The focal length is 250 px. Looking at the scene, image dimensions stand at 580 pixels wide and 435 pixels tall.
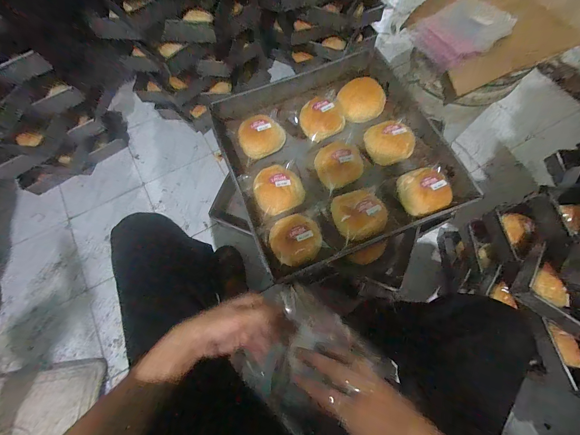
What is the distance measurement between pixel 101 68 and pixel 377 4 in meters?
1.02

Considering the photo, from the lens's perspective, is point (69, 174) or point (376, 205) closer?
point (376, 205)

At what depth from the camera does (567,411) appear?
0.67m

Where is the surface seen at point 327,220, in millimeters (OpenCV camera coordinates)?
(71, 5, 486)

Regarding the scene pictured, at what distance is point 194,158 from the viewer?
1.01 meters

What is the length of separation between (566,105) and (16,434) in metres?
2.08

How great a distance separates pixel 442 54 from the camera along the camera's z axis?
0.61 m

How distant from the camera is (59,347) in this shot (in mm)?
776

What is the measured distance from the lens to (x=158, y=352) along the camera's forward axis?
0.30m

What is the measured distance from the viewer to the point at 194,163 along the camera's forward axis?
1.01 metres

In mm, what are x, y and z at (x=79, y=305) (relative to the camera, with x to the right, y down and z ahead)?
(-685, 287, 827)

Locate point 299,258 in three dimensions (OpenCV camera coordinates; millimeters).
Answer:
(17, 72, 449)

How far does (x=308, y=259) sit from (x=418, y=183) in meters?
0.25

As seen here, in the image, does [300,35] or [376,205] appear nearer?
[376,205]

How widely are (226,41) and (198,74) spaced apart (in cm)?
13.9

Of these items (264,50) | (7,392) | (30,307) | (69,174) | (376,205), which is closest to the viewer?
(376,205)

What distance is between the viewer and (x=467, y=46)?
628 mm

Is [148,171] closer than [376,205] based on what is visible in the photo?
No

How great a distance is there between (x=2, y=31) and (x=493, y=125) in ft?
5.03

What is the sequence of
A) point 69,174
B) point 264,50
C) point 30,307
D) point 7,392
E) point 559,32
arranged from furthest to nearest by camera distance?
point 264,50 → point 69,174 → point 30,307 → point 7,392 → point 559,32

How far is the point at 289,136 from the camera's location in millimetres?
554

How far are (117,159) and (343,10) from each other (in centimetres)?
100.9

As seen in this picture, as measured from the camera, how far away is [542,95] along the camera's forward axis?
103.1cm
